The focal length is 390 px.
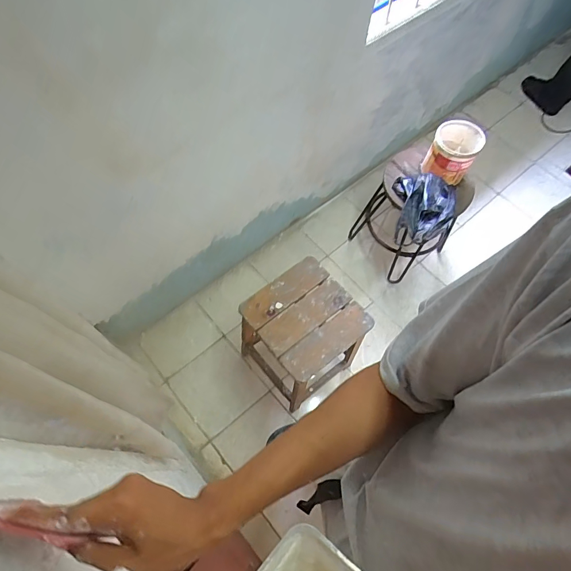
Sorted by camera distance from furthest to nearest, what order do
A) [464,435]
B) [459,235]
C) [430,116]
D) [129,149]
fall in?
1. [430,116]
2. [459,235]
3. [129,149]
4. [464,435]

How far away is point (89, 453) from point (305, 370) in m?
0.598

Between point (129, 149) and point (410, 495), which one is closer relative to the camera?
point (410, 495)

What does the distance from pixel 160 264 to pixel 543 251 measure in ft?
4.391

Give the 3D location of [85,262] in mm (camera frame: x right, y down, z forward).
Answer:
(-671, -75, 1281)

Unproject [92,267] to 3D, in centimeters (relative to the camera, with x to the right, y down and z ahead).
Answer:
(-65.9, -6.0, 130.4)

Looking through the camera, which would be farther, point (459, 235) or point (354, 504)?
point (459, 235)

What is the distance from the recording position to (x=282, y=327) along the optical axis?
1103 mm

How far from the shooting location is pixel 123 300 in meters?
1.430

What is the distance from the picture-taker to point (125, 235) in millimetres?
1293

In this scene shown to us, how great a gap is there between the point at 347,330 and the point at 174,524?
862mm

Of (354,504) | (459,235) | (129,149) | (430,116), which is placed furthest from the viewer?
(430,116)

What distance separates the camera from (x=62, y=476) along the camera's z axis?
480mm

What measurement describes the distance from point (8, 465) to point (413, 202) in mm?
1341

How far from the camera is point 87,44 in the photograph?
85.5 centimetres

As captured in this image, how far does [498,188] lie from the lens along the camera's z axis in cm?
211.1

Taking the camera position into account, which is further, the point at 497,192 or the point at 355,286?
the point at 497,192

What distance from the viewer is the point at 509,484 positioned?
25.2 centimetres

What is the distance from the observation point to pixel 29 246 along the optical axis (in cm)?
116.4

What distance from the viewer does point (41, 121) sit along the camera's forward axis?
0.992m

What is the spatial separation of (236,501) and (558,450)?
27.0 cm

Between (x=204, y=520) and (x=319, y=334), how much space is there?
79.8 centimetres

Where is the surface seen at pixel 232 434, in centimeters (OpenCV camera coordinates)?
(-20.3, 57.1, 146.9)
